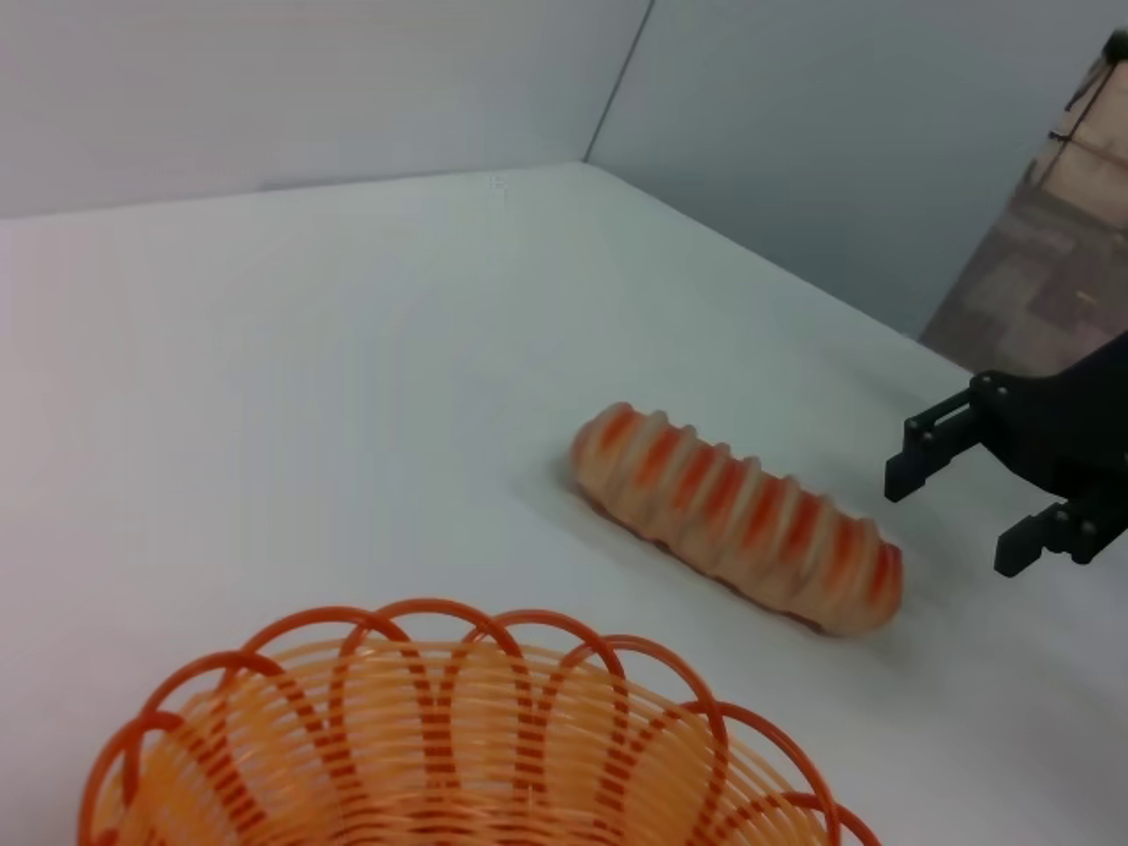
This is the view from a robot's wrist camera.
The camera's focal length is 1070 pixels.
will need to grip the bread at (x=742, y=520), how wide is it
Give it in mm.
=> Approx. 51 millimetres
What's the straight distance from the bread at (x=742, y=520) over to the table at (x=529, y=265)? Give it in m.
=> Approx. 0.278 metres
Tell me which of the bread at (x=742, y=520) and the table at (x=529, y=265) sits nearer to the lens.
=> The bread
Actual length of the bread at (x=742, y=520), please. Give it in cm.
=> Approx. 14.2 centimetres
